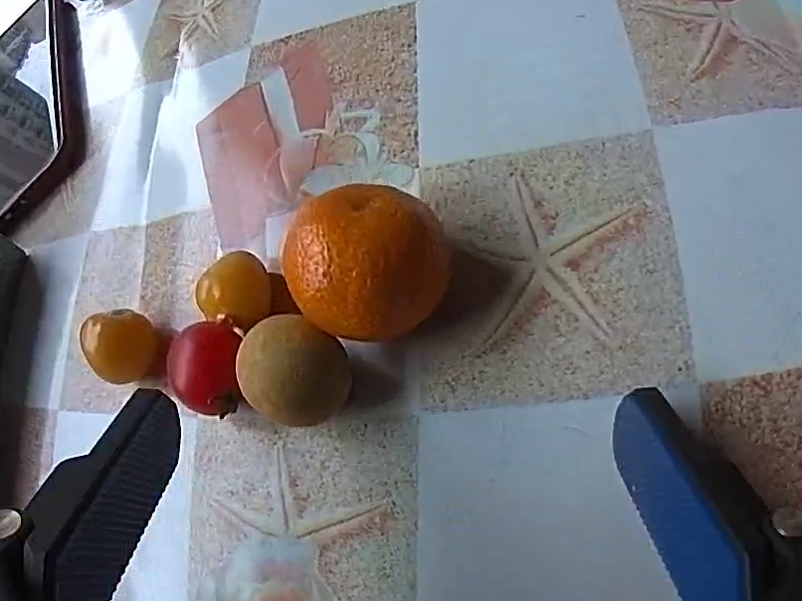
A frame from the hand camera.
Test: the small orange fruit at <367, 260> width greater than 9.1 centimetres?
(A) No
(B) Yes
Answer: A
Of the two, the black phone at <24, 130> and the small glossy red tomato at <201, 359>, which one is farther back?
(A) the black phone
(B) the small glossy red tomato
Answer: A
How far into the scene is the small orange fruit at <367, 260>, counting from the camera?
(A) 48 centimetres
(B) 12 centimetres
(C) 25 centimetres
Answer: B
